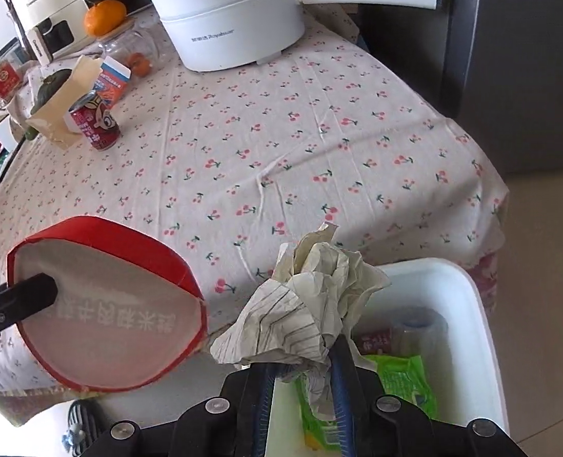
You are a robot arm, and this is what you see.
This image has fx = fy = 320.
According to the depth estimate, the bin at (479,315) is 23.4 cm from the camera.
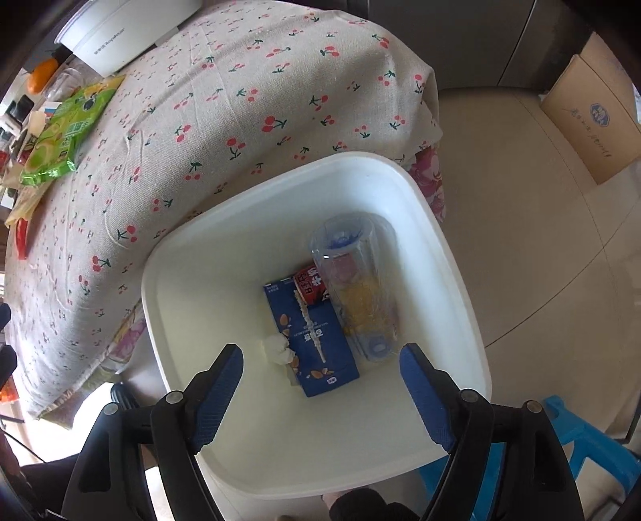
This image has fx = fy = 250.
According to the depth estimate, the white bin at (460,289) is 13.6 cm from the camera.
